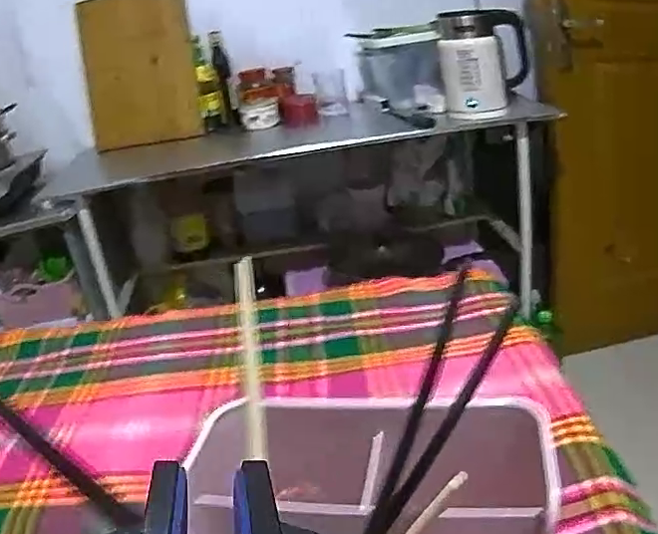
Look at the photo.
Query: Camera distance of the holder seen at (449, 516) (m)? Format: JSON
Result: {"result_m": 0.22}
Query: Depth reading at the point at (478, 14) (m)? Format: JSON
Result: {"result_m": 1.23}
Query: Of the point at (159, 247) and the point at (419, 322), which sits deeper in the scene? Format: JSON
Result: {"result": "point at (159, 247)"}
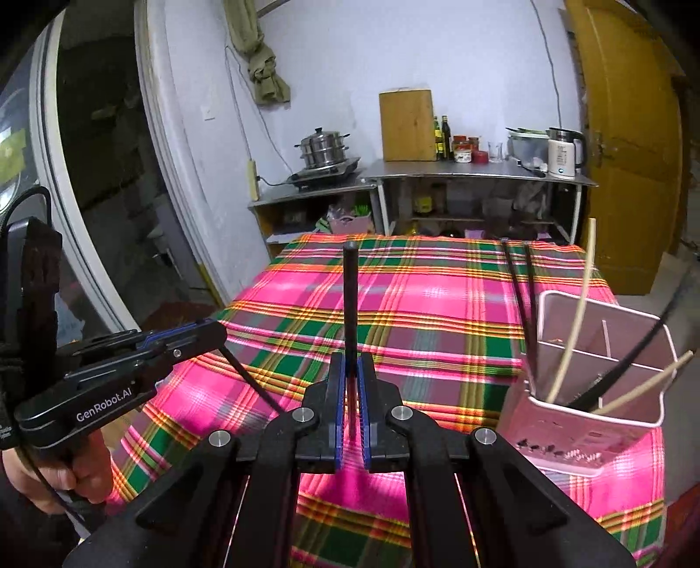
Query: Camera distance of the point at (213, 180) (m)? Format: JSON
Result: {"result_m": 1.14}
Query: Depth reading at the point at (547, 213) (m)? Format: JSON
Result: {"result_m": 1.22}
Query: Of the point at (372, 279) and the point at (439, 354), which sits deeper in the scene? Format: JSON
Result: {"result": "point at (372, 279)"}
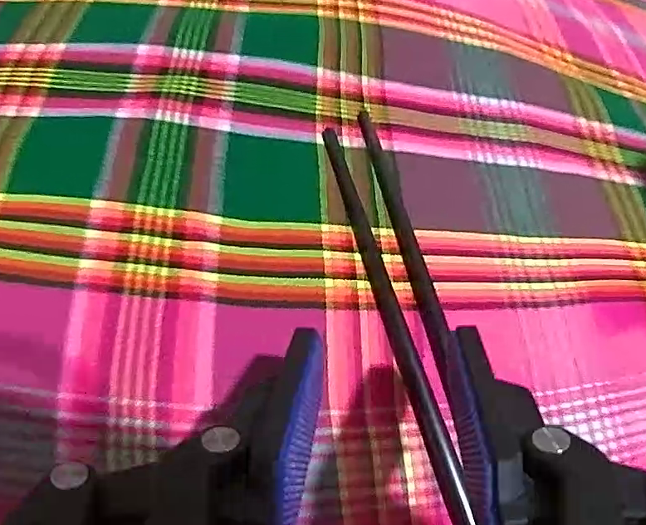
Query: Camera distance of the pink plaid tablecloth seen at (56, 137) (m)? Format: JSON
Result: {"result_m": 0.16}
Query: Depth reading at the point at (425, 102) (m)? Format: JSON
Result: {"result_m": 0.21}
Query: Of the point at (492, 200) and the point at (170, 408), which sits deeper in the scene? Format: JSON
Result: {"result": "point at (492, 200)"}
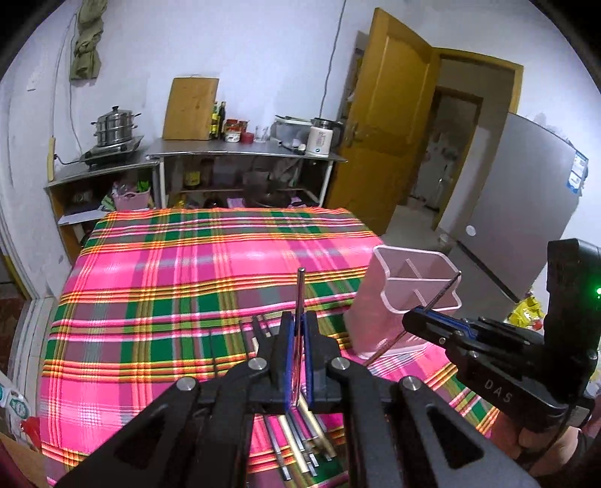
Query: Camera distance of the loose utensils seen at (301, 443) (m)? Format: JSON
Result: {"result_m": 0.20}
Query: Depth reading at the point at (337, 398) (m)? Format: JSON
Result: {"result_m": 0.07}
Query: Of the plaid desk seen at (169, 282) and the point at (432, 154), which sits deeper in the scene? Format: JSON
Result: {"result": "point at (432, 154)"}
